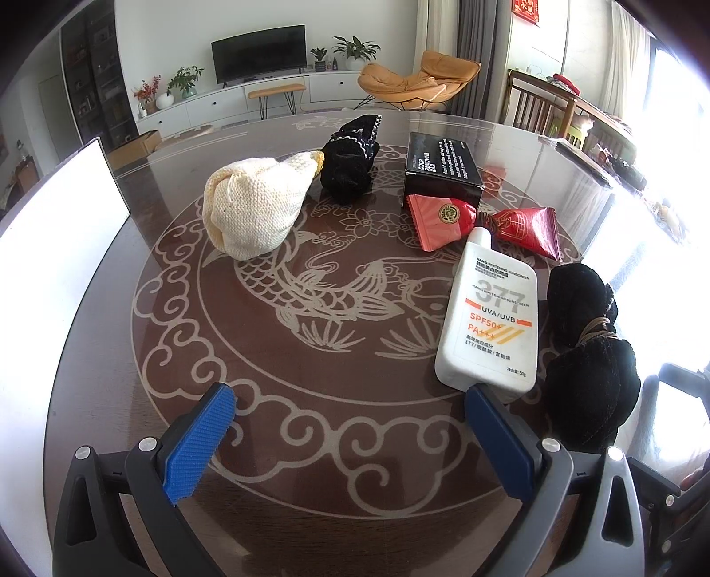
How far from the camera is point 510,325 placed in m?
0.12

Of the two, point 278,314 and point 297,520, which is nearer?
point 297,520

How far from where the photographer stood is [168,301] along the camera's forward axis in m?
0.15

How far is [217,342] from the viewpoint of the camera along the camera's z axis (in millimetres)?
130

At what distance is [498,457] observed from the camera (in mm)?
74

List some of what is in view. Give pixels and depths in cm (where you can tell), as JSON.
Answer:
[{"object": "red snack packet", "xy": [483, 222], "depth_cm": 15.8}, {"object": "white sunscreen bottle", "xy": [488, 320], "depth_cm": 11.8}, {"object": "round dark desk", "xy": [283, 426], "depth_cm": 10.6}, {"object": "black box", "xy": [443, 171], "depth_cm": 17.0}, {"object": "cream knitted pouch", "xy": [254, 207], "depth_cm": 12.4}, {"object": "black velvet drawstring pouch", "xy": [585, 355]}]

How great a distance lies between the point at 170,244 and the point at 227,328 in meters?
0.11

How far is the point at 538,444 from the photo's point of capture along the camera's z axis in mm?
63

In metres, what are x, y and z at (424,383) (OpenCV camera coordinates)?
(0.035, 0.034, 0.118)

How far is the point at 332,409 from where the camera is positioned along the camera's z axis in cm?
11.2

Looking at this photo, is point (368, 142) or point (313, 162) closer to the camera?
point (313, 162)

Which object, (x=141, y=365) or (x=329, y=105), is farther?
(x=329, y=105)

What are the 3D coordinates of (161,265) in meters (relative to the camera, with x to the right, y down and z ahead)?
(-0.137, -0.032, 0.165)

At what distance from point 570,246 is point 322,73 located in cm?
263.3

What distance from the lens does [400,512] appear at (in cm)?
8.5

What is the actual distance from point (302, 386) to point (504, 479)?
3.57 inches

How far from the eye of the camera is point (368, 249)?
168mm
